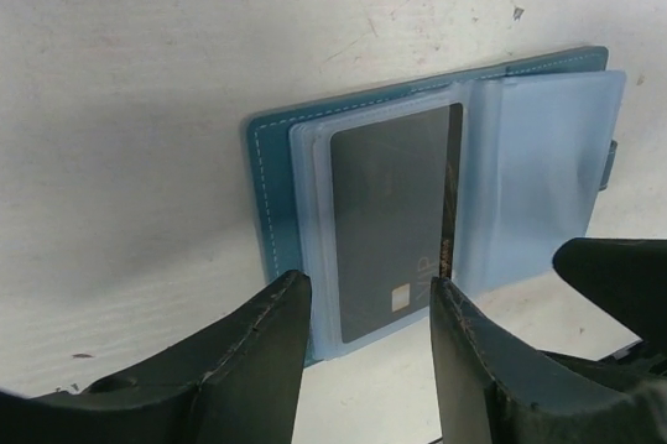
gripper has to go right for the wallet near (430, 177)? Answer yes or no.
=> yes
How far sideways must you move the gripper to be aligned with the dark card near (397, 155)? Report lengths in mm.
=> right 9mm
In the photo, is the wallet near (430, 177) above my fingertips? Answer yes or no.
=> yes
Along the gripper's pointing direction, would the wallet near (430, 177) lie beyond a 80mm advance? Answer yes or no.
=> no
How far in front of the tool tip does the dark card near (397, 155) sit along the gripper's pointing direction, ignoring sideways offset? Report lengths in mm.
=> 53mm
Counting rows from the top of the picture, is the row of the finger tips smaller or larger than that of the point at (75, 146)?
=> larger
